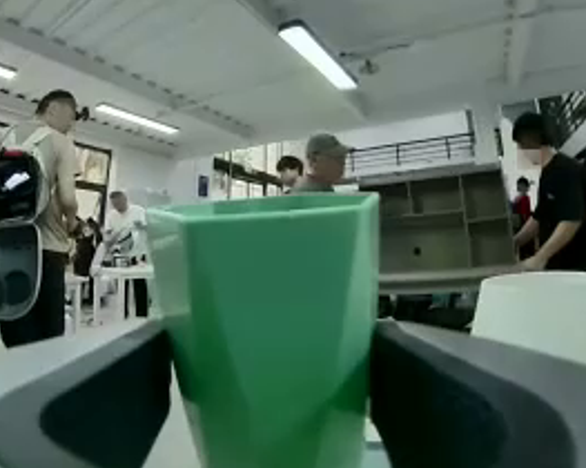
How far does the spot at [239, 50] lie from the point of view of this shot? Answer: 2.92 m
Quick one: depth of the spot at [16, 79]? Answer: 3.09 m
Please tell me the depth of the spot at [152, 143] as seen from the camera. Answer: 5.20 m
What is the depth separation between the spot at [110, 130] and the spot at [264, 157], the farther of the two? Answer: 1.11 m
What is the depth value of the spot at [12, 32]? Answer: 2.11 m
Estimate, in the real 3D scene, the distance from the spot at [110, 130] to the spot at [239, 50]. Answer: 3.15 m
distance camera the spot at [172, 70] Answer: 3.24 m
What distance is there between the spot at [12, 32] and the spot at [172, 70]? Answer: 1.71 m
